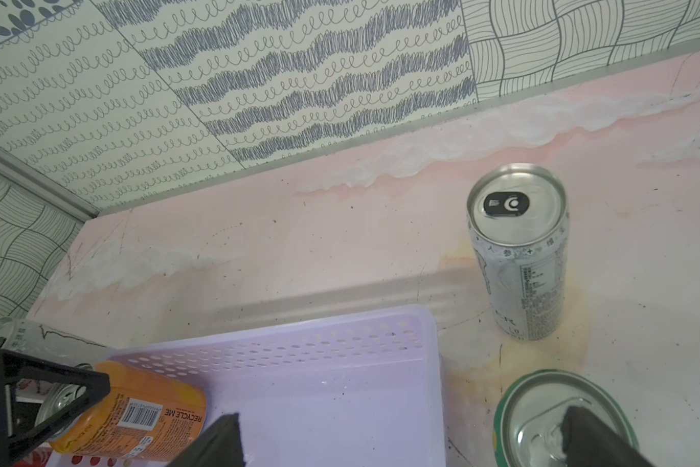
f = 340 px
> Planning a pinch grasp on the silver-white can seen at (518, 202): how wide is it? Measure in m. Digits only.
0.048
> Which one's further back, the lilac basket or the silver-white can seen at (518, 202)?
lilac basket
